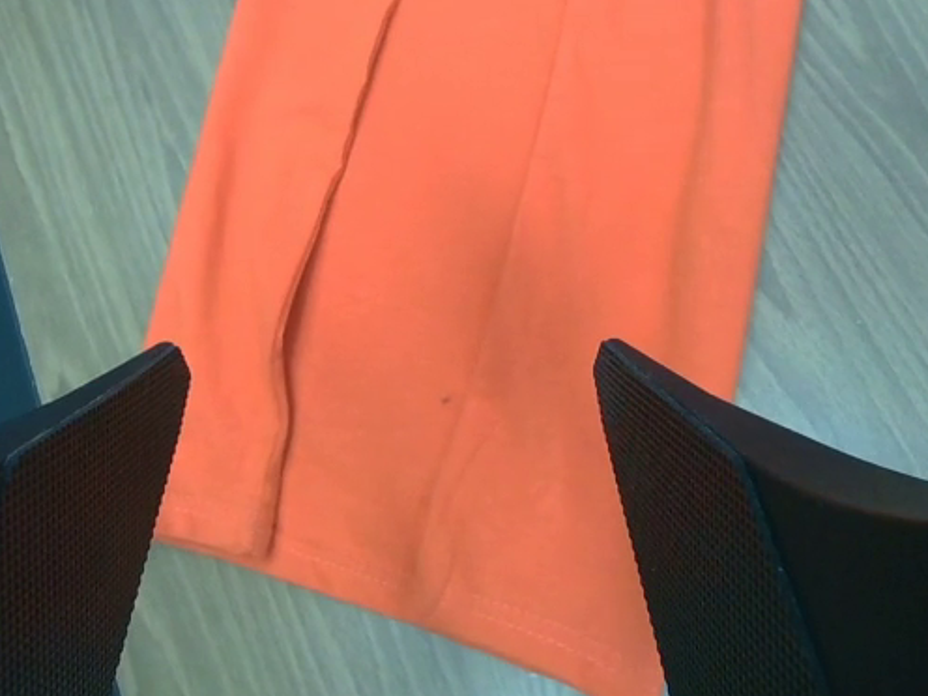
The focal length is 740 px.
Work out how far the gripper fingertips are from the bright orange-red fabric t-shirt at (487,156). About 184 millimeters.
